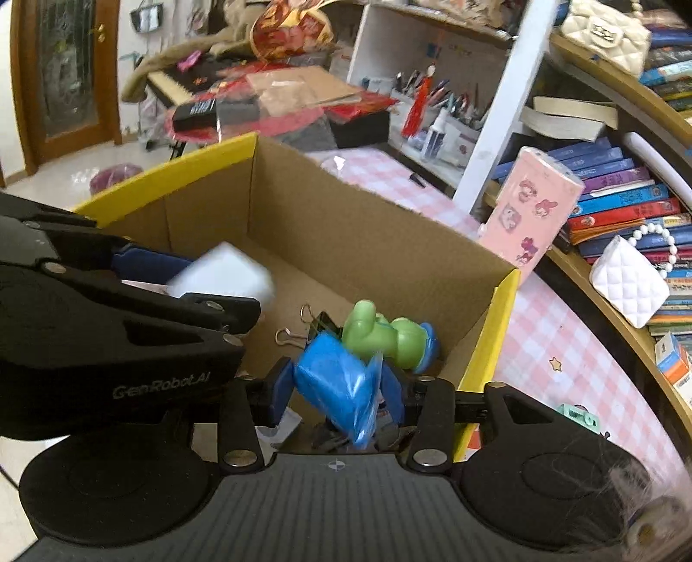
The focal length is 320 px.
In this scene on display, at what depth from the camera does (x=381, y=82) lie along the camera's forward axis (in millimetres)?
652

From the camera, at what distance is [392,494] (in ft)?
0.157

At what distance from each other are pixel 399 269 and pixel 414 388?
0.500 feet

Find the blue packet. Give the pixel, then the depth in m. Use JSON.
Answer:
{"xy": [340, 387], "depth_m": 0.117}

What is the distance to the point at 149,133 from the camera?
6.107 feet

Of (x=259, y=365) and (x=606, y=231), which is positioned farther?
(x=606, y=231)

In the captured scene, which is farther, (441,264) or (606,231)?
(606,231)

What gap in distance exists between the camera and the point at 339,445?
0.555 ft

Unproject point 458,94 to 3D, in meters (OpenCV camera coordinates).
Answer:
(0.302, -0.468, 0.643)

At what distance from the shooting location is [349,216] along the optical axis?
0.789ft

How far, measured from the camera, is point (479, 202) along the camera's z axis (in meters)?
0.469

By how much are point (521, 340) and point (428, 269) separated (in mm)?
177

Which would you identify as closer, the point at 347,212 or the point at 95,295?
the point at 95,295

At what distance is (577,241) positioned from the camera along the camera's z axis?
391 millimetres

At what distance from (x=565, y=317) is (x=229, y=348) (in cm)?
43.4

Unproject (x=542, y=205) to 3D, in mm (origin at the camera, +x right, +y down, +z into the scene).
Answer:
(220, -87, 283)

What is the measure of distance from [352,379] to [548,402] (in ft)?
0.857

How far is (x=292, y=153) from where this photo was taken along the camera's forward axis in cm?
23.9
